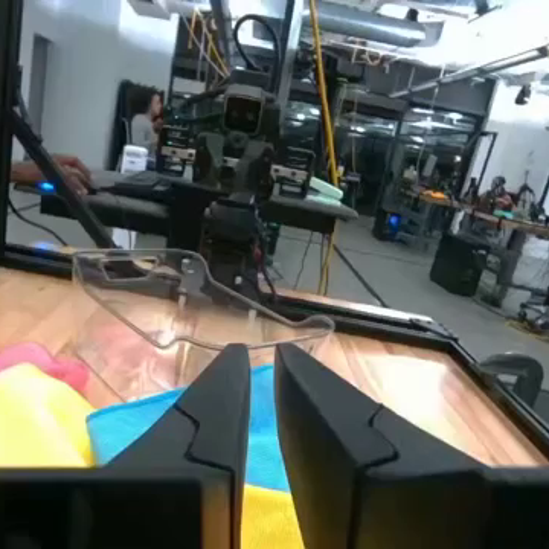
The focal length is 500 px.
According to the wrist camera, the yellow towel located at (16, 426) sits relative to the claw's center line at 15.7 cm down.
With respect to the fingers, the yellow towel located at (16, 426) is located on the left.
